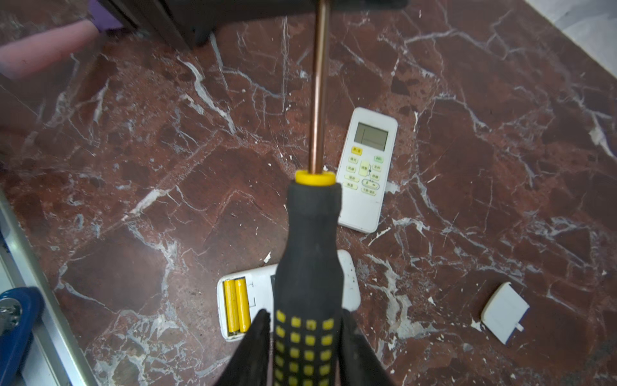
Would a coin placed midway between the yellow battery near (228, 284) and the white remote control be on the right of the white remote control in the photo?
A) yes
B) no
B)

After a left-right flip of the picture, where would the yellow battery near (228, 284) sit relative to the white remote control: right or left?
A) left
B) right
B)

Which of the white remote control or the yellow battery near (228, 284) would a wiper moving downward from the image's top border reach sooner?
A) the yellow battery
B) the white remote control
B)

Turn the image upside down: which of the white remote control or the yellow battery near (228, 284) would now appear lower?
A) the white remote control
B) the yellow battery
A)

